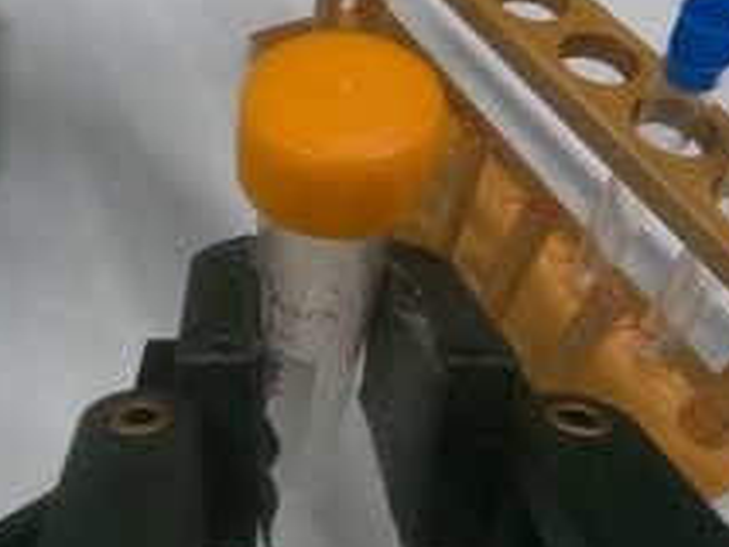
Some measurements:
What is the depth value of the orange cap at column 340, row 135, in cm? 6.1 centimeters
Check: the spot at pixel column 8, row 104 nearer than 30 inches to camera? Yes
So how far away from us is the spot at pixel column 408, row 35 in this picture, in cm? 33.5 centimeters
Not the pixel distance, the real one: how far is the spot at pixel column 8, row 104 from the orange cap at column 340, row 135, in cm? 29.1 centimeters
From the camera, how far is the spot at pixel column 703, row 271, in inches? 8.4 inches
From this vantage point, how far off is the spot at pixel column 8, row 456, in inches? 8.5 inches
